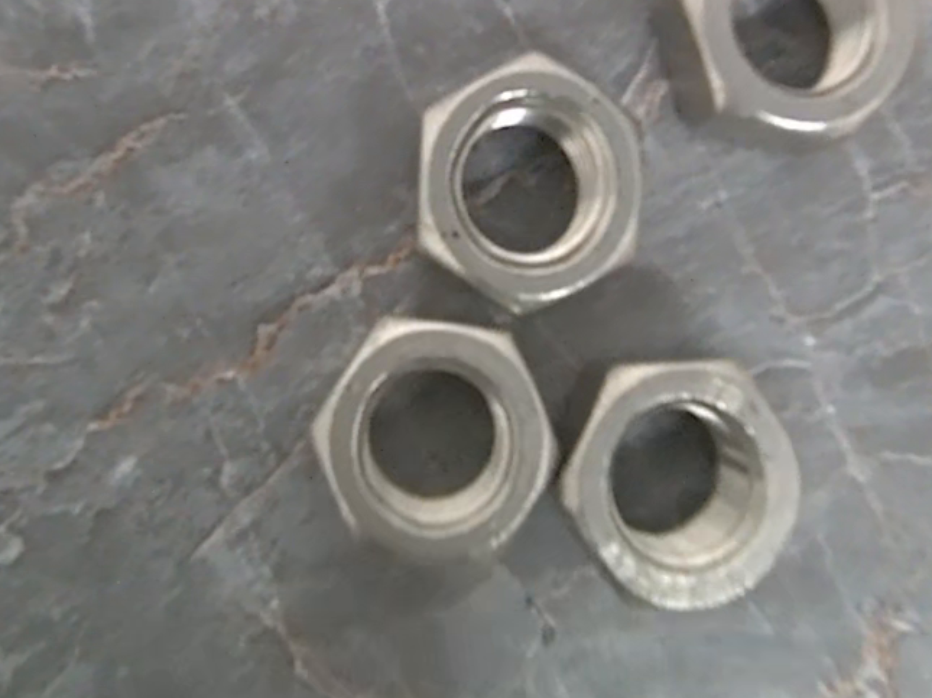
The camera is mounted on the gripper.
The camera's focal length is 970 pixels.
1. I'm about to grab the silver nut located at (531, 93). How wide is it? Give it in metres. Round it. Number only.
0.02
2. Range to the silver nut located at (531, 93)? Give it in metres. Round it. Number only.
0.10
